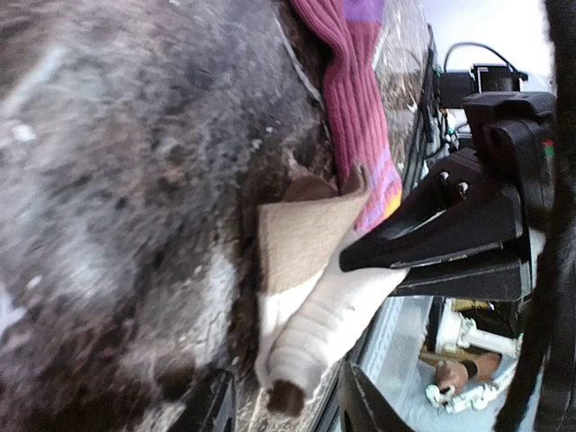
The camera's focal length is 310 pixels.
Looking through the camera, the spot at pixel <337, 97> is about 14 centimetres away.
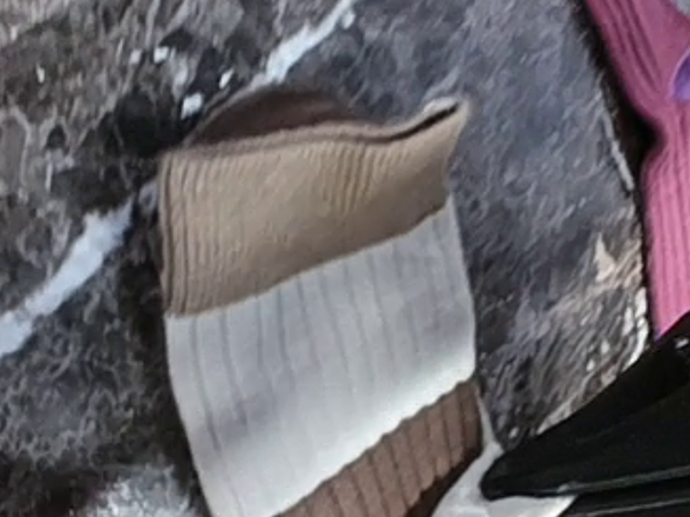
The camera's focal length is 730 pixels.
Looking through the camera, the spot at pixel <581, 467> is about 16 centimetres away.
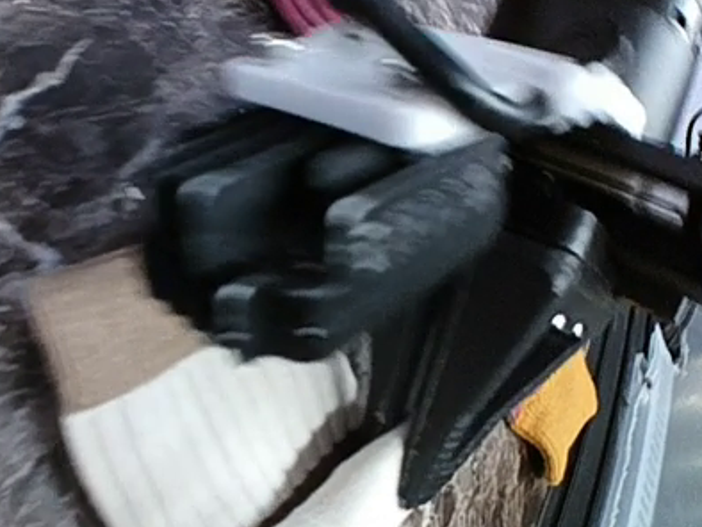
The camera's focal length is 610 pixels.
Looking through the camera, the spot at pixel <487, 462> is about 22 centimetres away.
